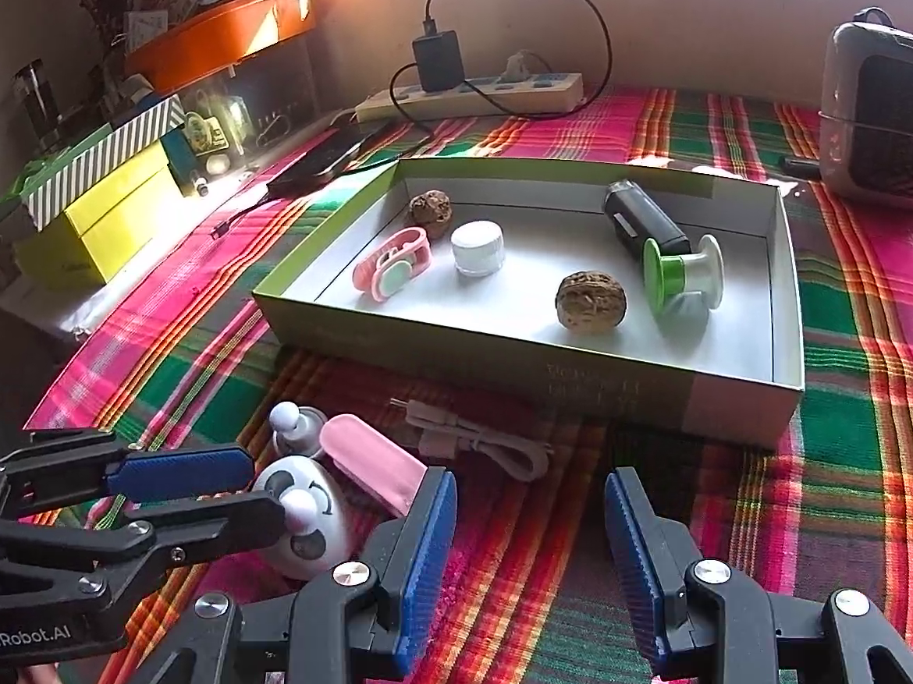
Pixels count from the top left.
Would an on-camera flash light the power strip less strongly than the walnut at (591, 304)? yes
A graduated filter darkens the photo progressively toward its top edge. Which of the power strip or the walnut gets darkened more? the power strip
